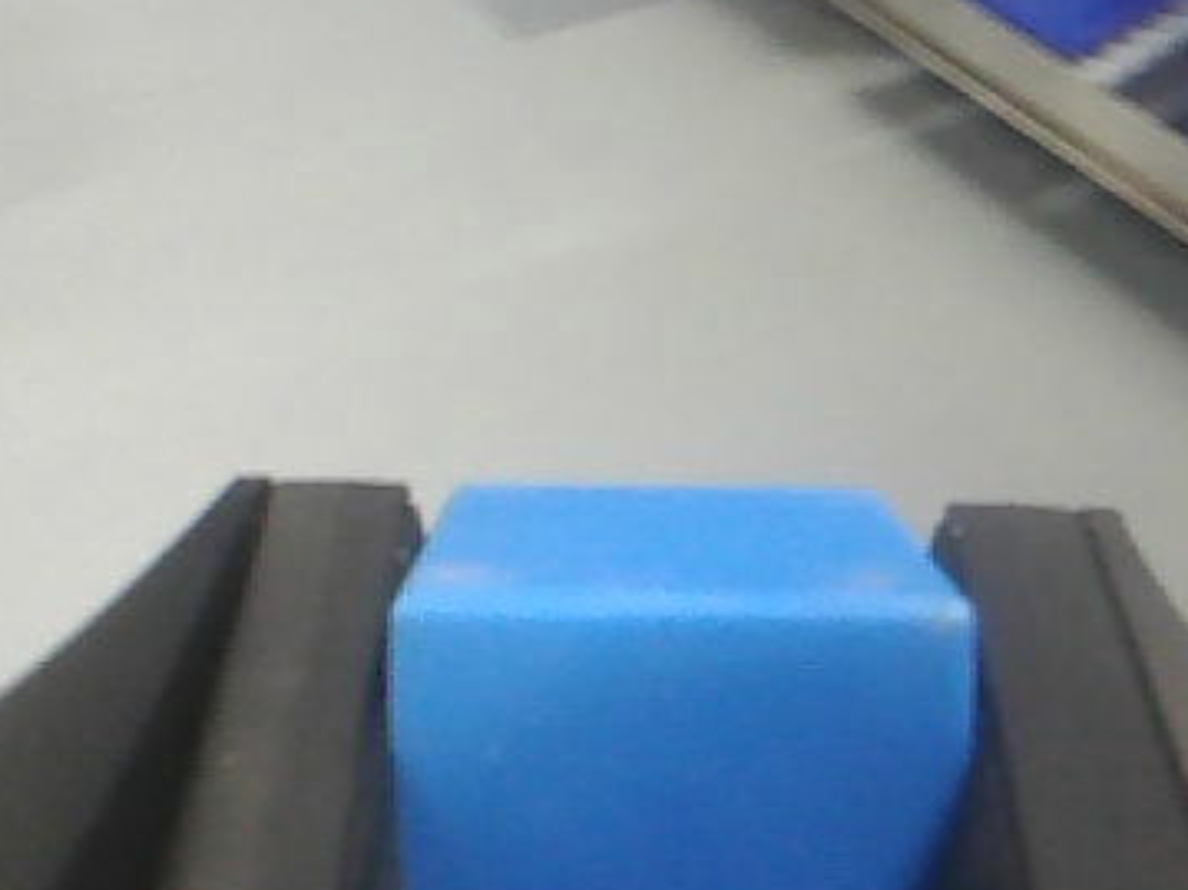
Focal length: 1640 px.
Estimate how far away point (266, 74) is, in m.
1.817
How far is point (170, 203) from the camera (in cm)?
165.6
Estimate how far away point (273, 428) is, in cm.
90.3
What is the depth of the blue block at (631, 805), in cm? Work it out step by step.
Actual size ~ 3.3 cm
Edge pixels: (402, 805), (954, 805)
Size in pixels = 954 - 402 = 552 px
Depth = focal length * actual size / size in pixels = 1640 * 3.3 / 552 = 9.8 cm
